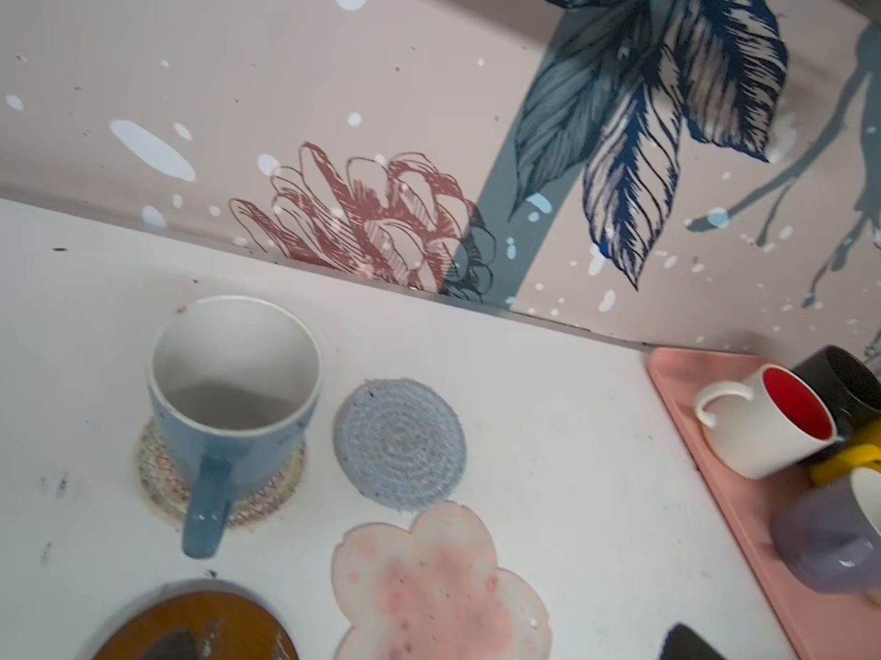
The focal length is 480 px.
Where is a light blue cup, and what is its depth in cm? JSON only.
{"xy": [239, 337], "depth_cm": 27.0}
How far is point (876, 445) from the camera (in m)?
0.478
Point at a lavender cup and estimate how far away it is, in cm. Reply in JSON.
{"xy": [852, 535], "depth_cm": 39.6}
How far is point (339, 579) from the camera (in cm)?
30.3
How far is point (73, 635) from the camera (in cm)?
24.4
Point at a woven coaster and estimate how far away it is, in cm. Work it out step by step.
Position in the image: (396, 428)
Edges: (396, 380), (402, 511)
Size in pixels = √((402 − 396)² + (511 − 380)²) = 131 px
Actual size ≈ 10.4 cm
Distance = focal length × actual size / size in pixels = 480 × 10.4 / 131 = 38.1 cm
